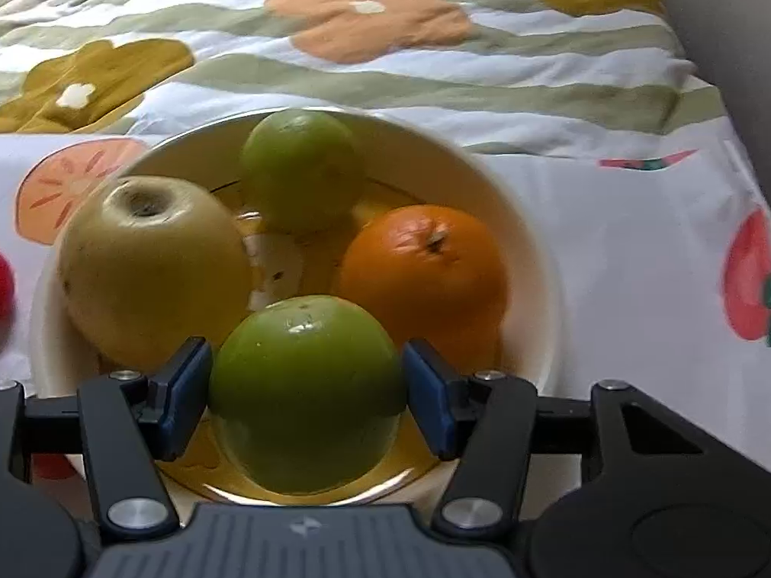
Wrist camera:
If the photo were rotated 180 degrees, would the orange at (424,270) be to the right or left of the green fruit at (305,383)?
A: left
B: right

A

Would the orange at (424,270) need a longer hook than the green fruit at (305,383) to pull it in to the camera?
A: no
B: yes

B

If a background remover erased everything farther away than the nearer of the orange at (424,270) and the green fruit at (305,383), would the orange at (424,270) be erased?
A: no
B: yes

B

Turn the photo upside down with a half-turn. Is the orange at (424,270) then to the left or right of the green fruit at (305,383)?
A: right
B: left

B

